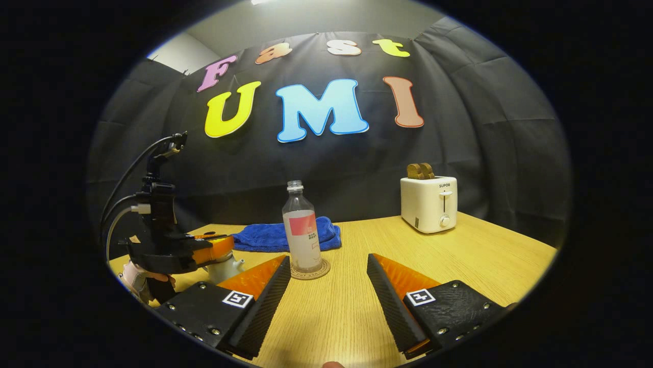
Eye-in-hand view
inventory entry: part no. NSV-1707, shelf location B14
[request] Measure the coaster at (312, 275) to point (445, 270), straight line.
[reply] ~10.1 inches
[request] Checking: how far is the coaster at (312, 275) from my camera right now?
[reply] ~10.9 inches
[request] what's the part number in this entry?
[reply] NSV-1707
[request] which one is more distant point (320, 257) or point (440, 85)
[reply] point (440, 85)
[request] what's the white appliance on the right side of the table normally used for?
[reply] toasting bread
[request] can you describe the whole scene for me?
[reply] a fisheye view shows a two-jawed gripper reaching over a wooden table, with a clear bottle on a round coaster, a blue cloth and a white toaster. black fabric hangs behind it with colorful letters spelling "fast umi". another dark mechanical device with cables stands on the left.
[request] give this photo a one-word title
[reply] workbench
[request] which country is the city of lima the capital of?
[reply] peru
